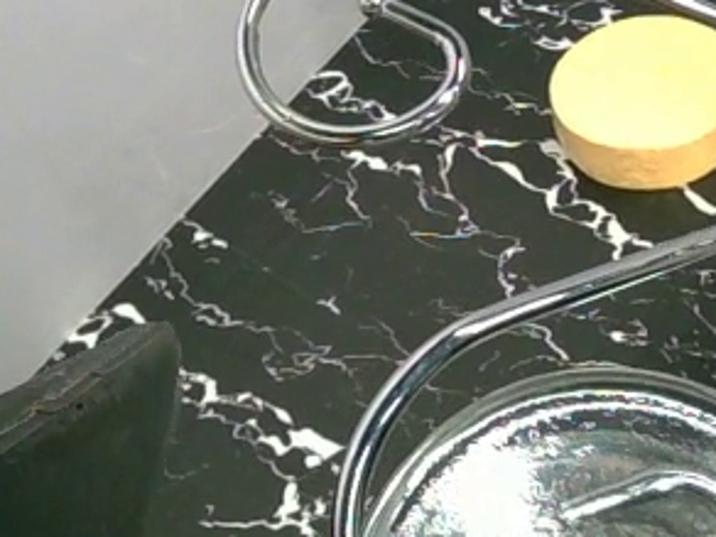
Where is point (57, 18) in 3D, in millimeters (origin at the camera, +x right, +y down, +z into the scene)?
(-153, -128, 502)

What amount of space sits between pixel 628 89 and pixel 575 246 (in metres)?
0.093

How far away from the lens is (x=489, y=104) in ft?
1.958

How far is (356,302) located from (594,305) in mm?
135

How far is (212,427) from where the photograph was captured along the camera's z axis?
1.754 ft

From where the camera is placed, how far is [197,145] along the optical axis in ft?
2.000

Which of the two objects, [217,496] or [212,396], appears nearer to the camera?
[217,496]

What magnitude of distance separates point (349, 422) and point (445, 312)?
0.258 ft

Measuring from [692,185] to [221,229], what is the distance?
0.287m

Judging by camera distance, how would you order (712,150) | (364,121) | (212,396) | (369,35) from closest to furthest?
(712,150)
(212,396)
(364,121)
(369,35)

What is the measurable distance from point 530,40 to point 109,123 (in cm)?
26.9

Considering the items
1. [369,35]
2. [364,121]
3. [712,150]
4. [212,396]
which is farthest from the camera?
[369,35]

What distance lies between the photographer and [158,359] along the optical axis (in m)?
0.147

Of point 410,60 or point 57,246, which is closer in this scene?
point 57,246

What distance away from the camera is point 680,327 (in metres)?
0.476

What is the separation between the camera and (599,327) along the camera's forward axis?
0.491 metres

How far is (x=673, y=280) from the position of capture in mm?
490

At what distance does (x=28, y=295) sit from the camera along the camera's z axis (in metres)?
0.565

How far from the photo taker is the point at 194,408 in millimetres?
545

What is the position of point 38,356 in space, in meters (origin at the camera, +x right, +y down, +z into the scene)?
(-0.188, 0.052, 0.591)

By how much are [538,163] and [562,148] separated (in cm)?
1.8

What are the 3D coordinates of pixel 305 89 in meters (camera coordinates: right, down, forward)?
(-0.035, -0.122, 0.656)
